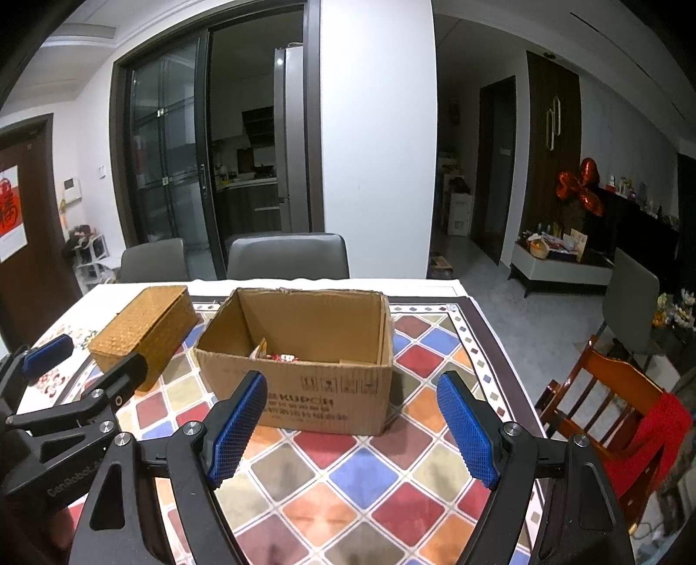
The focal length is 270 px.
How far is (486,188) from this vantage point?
9.308 ft

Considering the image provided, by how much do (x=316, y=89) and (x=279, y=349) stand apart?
1.284m

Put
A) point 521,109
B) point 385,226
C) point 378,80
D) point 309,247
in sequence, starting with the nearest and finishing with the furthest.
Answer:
point 309,247 → point 378,80 → point 385,226 → point 521,109

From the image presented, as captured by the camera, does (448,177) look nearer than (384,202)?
No

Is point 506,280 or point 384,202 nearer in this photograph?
point 384,202

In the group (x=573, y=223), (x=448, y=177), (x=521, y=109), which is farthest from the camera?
(x=448, y=177)

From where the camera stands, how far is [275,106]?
1274 mm

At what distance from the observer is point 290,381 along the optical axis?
276 millimetres

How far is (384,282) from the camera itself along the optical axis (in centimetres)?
72.8

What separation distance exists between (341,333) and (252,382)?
31.5cm

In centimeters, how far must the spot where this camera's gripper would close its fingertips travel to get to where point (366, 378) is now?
14.2

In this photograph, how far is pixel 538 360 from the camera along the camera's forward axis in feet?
4.577

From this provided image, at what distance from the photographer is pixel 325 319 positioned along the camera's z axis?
1.334ft

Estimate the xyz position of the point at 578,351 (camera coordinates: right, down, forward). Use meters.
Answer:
(1.648, 0.377, 1.407)

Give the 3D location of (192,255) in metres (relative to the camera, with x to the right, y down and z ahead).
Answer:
(-1.140, -0.314, 1.667)

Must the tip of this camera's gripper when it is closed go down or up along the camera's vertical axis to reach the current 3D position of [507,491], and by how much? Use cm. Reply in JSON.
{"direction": "down", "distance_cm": 1.8}

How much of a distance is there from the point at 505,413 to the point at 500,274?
2.452 metres

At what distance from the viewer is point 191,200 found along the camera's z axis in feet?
4.777

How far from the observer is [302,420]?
0.321 m

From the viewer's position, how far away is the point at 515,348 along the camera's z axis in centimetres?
150.3

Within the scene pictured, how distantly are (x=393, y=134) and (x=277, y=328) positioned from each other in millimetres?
1188

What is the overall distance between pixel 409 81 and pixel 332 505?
5.117ft

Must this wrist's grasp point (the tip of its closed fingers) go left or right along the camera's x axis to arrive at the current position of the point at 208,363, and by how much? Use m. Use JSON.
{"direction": "left", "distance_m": 0.170}

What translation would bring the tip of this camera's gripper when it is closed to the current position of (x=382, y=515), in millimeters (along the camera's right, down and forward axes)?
(34, 216, 108)

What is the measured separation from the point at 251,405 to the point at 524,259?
97.10 inches

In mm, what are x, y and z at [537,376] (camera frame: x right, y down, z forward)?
(1111, 462, 1283)

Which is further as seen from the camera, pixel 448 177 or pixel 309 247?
pixel 448 177
